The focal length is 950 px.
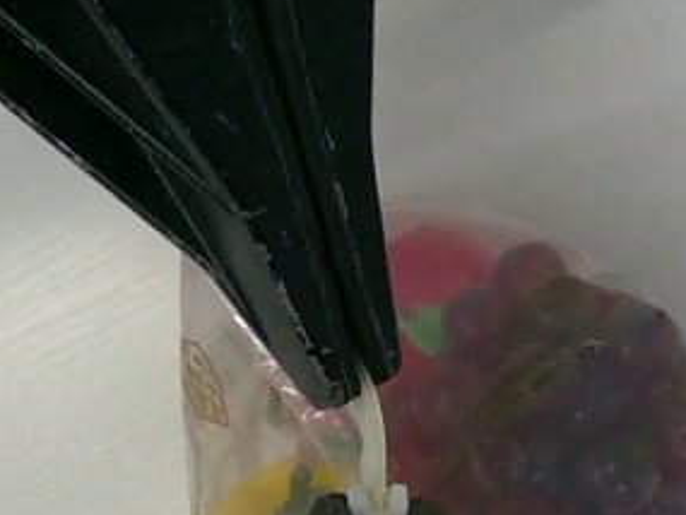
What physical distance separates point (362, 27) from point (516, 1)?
293 millimetres

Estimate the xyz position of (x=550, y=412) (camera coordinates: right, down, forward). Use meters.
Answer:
(0.051, 0.038, 0.226)

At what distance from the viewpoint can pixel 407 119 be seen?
389 millimetres

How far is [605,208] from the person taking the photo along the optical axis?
0.376 m

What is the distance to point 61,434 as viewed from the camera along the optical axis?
37.9 centimetres

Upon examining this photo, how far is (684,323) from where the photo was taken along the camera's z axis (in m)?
0.365

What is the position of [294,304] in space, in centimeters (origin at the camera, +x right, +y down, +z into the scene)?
(-0.6, 0.7, 13.0)

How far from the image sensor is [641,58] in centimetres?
38.5

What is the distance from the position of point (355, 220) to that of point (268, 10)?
0.029 meters

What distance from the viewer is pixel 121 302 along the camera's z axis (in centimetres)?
38.6

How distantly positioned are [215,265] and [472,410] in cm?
10.2

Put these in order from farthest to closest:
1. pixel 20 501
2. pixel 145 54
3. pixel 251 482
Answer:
1. pixel 20 501
2. pixel 251 482
3. pixel 145 54

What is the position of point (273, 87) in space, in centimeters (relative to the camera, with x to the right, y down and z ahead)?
(-0.8, -2.0, 11.9)

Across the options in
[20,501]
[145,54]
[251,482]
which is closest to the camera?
[145,54]

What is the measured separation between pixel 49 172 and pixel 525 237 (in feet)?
0.639

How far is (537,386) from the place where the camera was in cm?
22.9

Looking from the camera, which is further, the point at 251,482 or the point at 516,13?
the point at 516,13

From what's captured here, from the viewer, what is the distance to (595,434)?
226mm

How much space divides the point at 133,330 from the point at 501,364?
195 mm

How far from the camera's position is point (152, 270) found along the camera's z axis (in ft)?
1.271

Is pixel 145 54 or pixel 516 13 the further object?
pixel 516 13

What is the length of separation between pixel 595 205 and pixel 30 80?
271 millimetres

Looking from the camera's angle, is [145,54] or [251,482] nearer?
[145,54]
